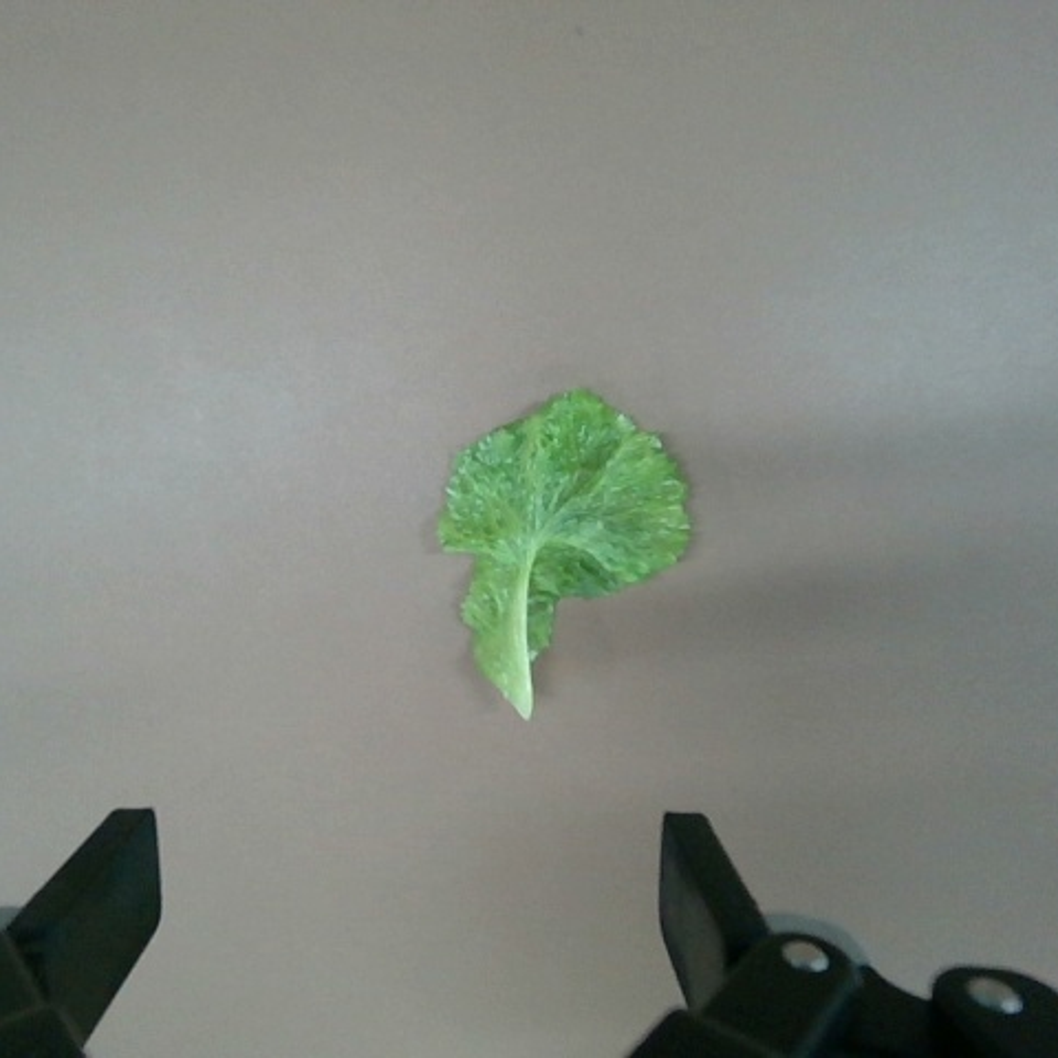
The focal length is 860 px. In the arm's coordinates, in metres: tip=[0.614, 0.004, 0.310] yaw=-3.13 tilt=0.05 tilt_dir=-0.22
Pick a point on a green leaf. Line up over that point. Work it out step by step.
Green leaf: pixel (567, 501)
Going straight down, the gripper lands at: (471, 607)
Offset right in the image ~ 0.053 m
Offset up in the image ~ 0.058 m
Image right, in the arm's axes = (cos(yaw), sin(yaw)) = (cos(-3.13), sin(-3.13)) = (-1.000, -0.012)
Image up, in the arm's axes = (-sin(yaw), cos(yaw)) = (0.012, -1.000)
Move = offset right * image right + offset up * image up = 0.053 * (-1.000, -0.012) + 0.058 * (0.012, -1.000) = (-0.052, -0.059) m
Goal = tip + move = (0.614, 0.004) + (-0.052, -0.059) = (0.562, -0.055) m
Length of the move = sqrt((-0.052)**2 + (-0.059)**2) = 0.079 m
Lined up before moving (within 0.02 m)? 0.079 >= 0.02, so no
